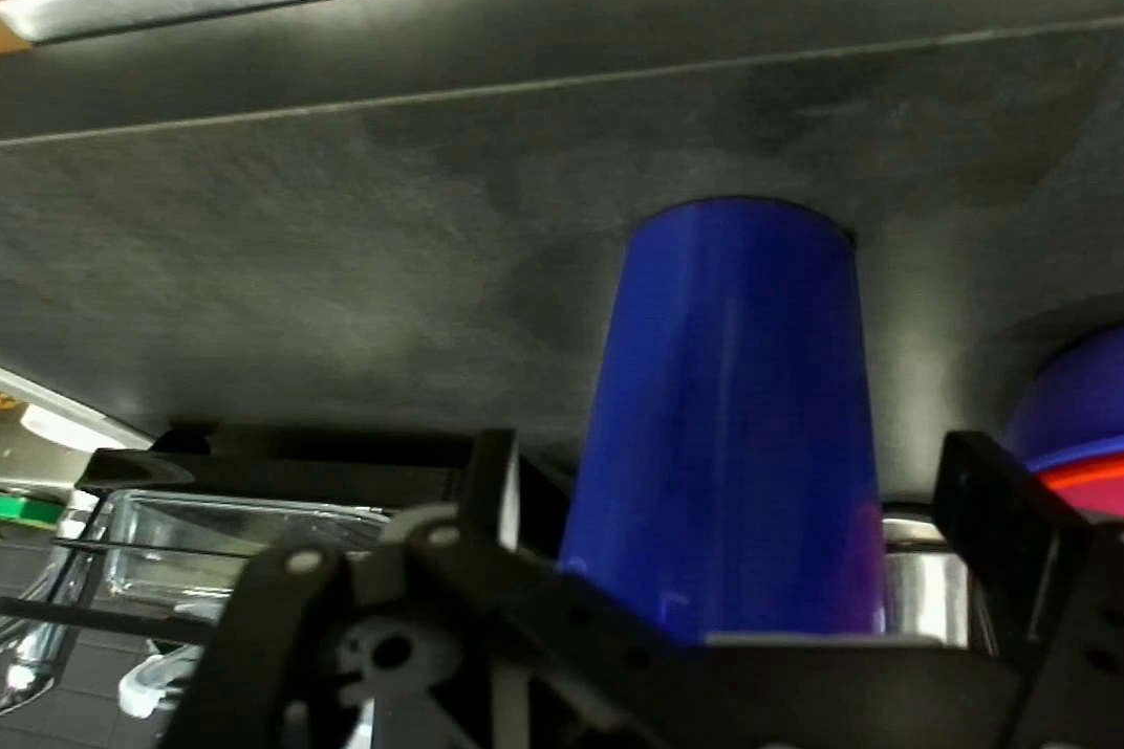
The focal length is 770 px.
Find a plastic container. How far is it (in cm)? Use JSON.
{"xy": [723, 520], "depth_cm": 14.8}
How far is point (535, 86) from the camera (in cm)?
16.4
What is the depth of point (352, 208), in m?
0.222
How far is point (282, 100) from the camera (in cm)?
18.4
